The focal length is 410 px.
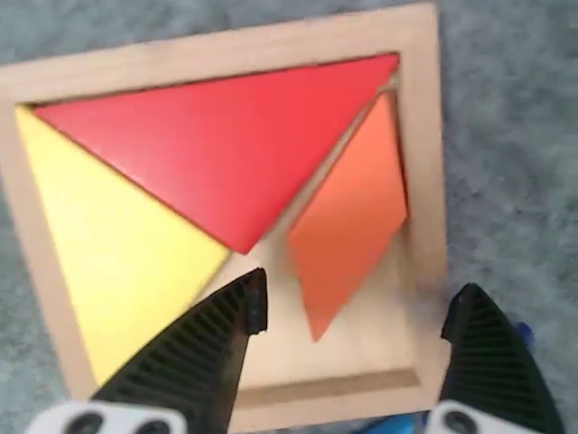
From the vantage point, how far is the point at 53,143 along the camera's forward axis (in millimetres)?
119

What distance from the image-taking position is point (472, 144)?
0.395ft

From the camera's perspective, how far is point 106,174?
12.1 centimetres

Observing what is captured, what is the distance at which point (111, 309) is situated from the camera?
13.2cm

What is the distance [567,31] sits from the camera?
112 mm

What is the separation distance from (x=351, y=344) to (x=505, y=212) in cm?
6.4

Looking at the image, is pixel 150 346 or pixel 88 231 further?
pixel 88 231

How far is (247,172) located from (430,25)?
6.3 centimetres

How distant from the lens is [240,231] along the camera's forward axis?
124 millimetres

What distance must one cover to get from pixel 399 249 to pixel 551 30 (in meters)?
0.074

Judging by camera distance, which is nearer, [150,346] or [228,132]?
[150,346]

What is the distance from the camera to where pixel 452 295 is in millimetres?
132

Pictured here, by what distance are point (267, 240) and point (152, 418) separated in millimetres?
67

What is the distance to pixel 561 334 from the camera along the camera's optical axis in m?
0.135

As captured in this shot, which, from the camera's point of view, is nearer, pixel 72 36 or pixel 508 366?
pixel 508 366

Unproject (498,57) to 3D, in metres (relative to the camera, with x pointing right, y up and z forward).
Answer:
(0.059, 0.043, 0.114)

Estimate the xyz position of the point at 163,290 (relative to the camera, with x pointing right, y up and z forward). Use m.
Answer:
(-0.038, -0.025, 0.129)

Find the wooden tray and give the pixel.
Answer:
(424,181)
